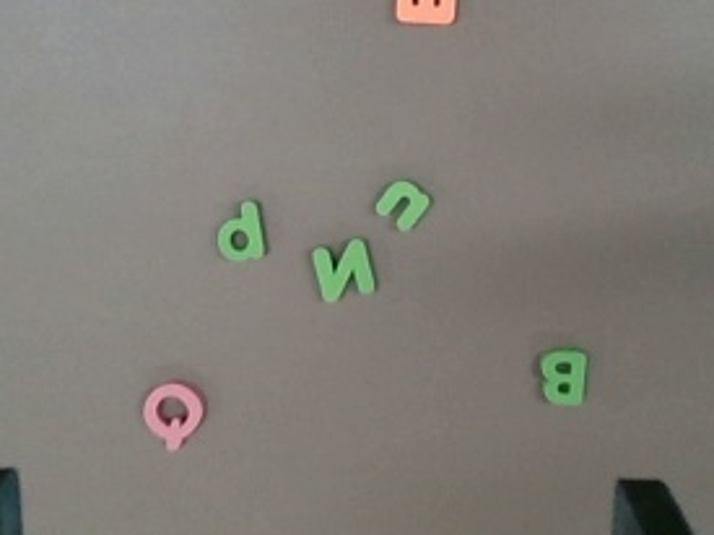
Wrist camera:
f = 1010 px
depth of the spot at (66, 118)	55.6 centimeters.
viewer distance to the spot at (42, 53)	54.8 centimeters.
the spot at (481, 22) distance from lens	54.4 centimeters.
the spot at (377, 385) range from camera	58.9 centimeters.
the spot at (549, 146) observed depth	55.9 centimeters.
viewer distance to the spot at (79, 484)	60.1 centimeters.
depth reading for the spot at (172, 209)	56.7 centimeters.
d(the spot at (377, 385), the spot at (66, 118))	23.1 centimeters.
